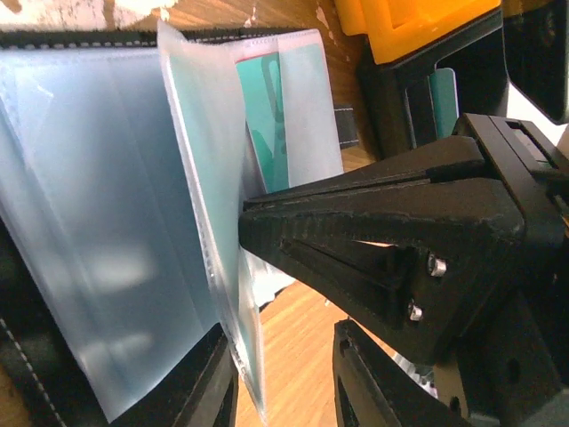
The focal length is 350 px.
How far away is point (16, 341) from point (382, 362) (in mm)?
76

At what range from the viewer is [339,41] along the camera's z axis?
0.653 feet

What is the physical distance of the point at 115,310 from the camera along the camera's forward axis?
3.41 inches

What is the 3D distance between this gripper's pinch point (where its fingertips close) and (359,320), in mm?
37

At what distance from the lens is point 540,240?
8.0cm

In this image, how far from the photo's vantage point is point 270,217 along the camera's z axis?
0.362 ft

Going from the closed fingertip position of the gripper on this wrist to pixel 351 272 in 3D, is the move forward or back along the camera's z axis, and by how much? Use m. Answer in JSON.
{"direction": "forward", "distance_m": 0.034}

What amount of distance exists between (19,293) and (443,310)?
10.5 cm

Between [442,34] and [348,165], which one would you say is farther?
[348,165]

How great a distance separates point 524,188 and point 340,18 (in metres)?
0.150

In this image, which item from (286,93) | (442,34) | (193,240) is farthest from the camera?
(442,34)

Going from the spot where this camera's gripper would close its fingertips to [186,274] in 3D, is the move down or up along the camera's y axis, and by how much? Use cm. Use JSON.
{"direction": "up", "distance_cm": 1.7}

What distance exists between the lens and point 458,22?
170 mm

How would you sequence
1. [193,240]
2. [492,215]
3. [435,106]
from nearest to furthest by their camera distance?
[492,215] → [193,240] → [435,106]

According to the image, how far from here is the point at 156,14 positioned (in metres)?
0.100

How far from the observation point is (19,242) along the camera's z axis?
0.230ft

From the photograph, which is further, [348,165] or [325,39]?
[348,165]

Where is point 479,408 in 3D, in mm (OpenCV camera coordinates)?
(53, 51, 92)

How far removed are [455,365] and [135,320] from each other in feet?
0.303

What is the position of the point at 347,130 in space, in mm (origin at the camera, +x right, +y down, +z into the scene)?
(33, -44, 177)

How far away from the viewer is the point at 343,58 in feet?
0.670

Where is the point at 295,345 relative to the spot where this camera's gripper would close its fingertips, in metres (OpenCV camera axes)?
(0.005, 0.029, 0.077)

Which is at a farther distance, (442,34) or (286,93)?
(442,34)

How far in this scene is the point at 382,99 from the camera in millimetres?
203

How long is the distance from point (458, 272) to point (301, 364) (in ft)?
0.368

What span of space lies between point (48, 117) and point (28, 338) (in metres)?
0.047

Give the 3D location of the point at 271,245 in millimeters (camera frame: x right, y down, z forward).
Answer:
(-4, 10, 118)
